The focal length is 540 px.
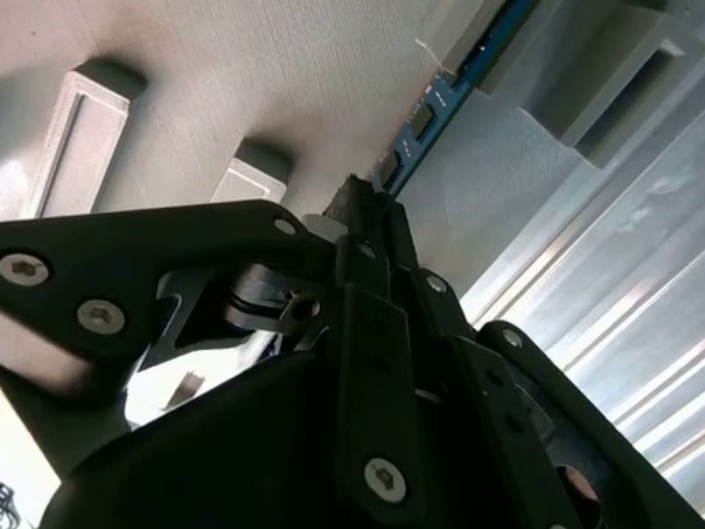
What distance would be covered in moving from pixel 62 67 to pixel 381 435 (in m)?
0.135

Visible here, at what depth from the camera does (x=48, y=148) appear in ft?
0.479

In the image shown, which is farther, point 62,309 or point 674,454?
point 674,454

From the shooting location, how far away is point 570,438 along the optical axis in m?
0.104

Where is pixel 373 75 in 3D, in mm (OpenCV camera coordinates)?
(6, -52, 148)

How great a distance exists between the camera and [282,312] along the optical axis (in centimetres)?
11.3

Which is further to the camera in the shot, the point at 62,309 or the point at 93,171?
the point at 93,171

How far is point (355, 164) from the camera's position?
0.162 m

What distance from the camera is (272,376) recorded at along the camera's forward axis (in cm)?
8.3

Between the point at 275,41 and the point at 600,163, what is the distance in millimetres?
90

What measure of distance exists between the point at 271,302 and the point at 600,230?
0.123m

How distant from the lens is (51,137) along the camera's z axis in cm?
14.4

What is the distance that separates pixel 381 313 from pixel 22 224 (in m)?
0.062

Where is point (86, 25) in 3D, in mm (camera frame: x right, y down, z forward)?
(-71, -64, 139)

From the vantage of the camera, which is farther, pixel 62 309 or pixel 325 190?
pixel 325 190

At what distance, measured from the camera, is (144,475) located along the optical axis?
2.38 inches

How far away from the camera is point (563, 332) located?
0.677 feet
